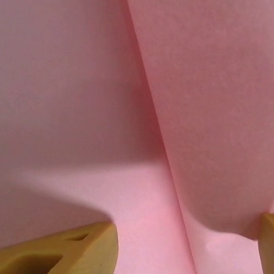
- which direction should the robot hand go, and how much, to face the paper at pixel 51,88 straight on
Reply in plain English.
- Needs 1.1 inches left and 1.9 inches up to point at the paper at pixel 51,88.
